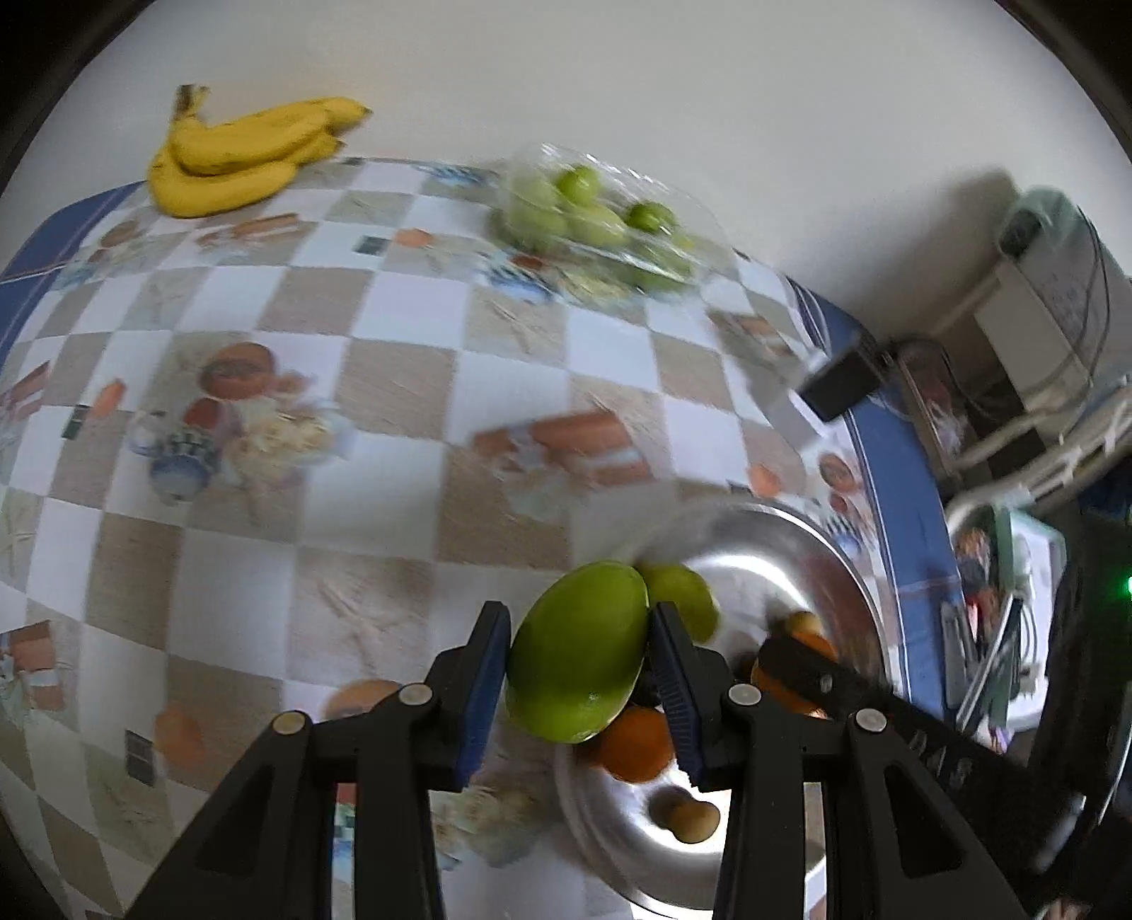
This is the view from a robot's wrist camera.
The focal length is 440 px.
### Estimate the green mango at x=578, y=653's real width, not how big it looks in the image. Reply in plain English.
Side to side, the width of the green mango at x=578, y=653 is about 3.6 cm.

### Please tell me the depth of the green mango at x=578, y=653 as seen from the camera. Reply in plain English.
In camera coordinates, the green mango at x=578, y=653 has a depth of 10.8 cm.

